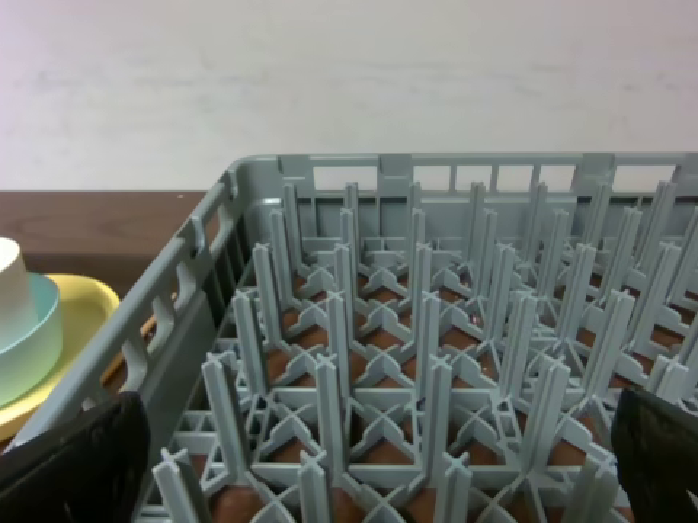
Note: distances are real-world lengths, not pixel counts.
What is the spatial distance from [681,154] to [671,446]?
0.448 metres

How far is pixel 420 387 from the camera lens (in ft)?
0.968

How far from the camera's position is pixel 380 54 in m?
0.519

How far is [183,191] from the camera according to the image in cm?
63.3

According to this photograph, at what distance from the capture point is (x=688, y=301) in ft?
1.188

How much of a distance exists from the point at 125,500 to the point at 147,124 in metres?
0.582

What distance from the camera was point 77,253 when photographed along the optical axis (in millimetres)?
498

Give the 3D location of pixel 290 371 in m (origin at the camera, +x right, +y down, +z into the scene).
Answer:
(-0.039, 0.073, 0.317)

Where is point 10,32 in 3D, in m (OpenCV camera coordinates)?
(-0.385, -0.262, 0.552)

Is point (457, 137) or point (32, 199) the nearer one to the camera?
point (457, 137)

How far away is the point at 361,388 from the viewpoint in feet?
0.994

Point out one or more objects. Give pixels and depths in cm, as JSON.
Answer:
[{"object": "pegs", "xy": [518, 337], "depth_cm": 28.0}]

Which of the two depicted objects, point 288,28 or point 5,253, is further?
point 288,28

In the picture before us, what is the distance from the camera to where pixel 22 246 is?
1.701 ft

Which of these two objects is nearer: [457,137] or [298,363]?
[298,363]

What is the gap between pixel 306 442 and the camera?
274 millimetres

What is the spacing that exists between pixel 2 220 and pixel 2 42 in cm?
20.5

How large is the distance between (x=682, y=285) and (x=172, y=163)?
571mm
